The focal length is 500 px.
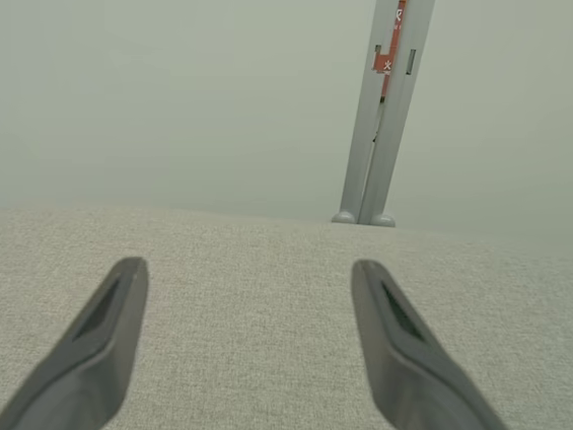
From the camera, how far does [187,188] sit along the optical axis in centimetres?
79.5

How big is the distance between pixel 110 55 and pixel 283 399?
1.962 ft

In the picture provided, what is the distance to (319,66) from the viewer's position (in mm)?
736

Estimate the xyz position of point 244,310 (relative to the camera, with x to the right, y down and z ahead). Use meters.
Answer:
(-0.029, 0.066, 0.338)

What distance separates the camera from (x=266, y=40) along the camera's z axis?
713 millimetres

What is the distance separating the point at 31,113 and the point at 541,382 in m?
0.727

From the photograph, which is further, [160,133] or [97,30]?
[160,133]

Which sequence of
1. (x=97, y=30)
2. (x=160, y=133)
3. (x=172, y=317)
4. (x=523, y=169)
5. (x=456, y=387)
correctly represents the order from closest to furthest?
1. (x=456, y=387)
2. (x=172, y=317)
3. (x=97, y=30)
4. (x=160, y=133)
5. (x=523, y=169)

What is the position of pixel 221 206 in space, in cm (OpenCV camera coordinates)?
(-10.8, -1.5, 81.4)

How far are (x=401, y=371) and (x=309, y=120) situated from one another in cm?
70.6

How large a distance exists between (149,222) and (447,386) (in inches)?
15.98

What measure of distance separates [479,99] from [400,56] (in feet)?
0.450

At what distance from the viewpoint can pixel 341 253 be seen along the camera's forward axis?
1.421 ft

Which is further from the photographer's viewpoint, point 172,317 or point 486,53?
point 486,53

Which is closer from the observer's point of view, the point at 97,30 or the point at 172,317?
the point at 172,317

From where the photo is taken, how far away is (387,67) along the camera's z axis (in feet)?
2.447

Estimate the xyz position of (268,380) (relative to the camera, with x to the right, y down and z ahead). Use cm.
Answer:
(-1.1, 9.6, 28.1)

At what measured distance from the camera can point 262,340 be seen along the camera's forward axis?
312 mm

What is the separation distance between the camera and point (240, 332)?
1.041 feet

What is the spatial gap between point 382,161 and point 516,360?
1.681 feet

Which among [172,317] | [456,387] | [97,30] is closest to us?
[456,387]

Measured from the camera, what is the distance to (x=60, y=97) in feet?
2.355

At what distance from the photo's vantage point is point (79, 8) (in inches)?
26.46
